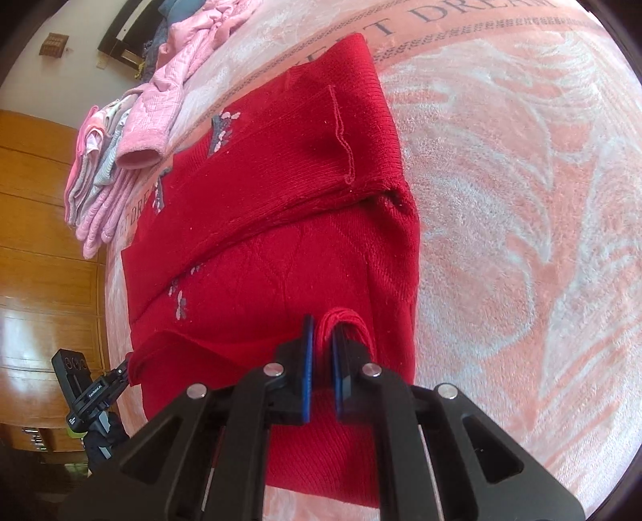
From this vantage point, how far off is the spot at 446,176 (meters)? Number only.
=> 0.115
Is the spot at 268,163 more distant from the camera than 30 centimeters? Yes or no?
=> no
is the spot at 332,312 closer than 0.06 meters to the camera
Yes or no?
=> no
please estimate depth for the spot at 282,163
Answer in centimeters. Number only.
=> 16.5
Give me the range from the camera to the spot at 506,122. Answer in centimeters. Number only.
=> 9.5
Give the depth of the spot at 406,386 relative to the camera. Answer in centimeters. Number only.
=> 7.0
